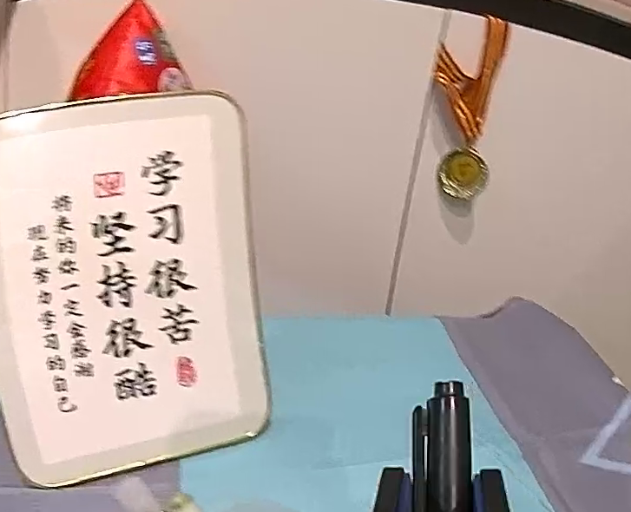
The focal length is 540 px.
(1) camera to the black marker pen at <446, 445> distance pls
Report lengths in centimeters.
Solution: About 11.1 cm.
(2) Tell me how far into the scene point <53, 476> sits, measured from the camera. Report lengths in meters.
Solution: About 0.307 m.
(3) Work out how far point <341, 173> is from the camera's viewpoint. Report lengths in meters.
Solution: About 0.642 m.
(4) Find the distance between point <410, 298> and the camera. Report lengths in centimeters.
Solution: About 72.7 cm.
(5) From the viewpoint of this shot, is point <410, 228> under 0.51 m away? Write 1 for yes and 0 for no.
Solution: 0
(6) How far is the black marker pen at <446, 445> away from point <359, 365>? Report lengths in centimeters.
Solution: About 34.5 cm.
